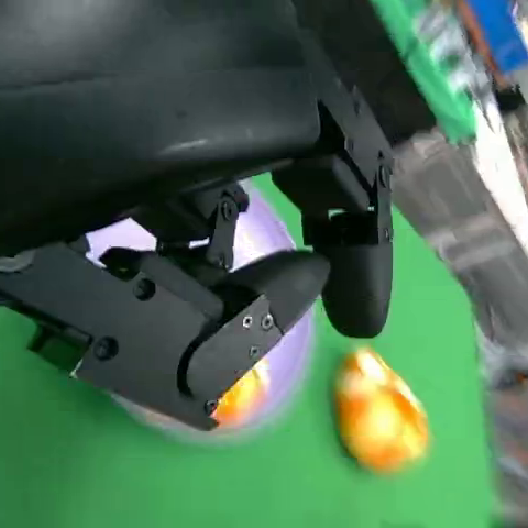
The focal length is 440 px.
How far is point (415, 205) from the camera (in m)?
1.339
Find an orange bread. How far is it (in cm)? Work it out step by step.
Location: (380, 418)
Endpoints: (338, 367), (411, 463)
Apparent size = √((411 − 338)² + (463 − 367)²) = 121 px
Real size ≈ 10.0 cm
Depth = focal length × real size ÷ apparent size = 440 × 10.0 ÷ 121 = 36.4 cm
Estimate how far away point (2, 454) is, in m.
0.184
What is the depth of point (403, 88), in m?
1.016
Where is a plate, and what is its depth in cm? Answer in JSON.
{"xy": [292, 350], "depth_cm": 34.1}
